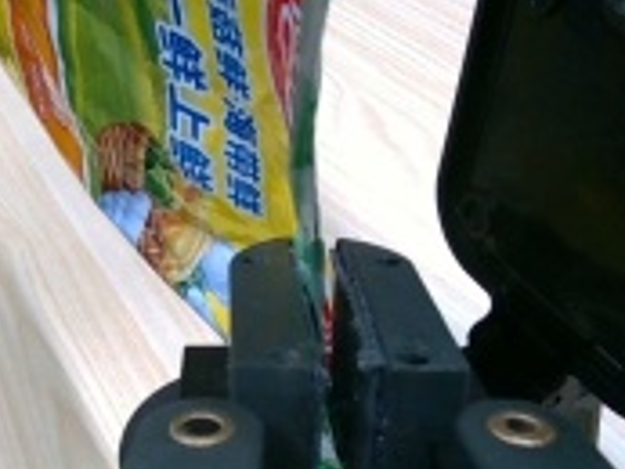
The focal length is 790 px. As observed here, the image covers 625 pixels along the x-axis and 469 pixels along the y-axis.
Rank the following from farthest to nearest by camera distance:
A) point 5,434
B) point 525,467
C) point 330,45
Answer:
point 330,45, point 5,434, point 525,467

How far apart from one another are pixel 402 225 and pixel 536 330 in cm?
16.4

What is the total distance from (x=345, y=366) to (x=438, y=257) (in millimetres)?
223

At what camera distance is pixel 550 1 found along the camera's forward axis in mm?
139

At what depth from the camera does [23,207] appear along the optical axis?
364 mm

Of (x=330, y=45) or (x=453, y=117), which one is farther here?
(x=330, y=45)

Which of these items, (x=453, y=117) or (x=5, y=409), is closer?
(x=453, y=117)

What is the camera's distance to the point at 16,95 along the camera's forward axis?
442 mm

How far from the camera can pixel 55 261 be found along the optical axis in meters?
0.33

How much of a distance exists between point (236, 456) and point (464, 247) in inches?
4.60

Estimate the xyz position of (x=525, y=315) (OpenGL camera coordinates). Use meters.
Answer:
(0.043, -0.017, -0.162)

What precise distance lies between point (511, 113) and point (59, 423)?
7.61 inches

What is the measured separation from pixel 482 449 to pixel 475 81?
0.10 metres

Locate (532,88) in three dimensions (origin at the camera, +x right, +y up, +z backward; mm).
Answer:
(40, 27, -149)

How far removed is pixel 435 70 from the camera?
1.321ft

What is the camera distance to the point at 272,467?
0.08 metres

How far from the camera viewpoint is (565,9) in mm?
138

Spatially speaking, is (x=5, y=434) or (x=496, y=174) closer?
(x=496, y=174)

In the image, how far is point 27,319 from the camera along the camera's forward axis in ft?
1.01

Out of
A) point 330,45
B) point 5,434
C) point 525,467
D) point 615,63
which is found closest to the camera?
point 525,467

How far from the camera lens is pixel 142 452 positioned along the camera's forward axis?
66 millimetres

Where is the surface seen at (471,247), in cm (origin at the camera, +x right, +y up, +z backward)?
(3.4, -0.3, -17.4)
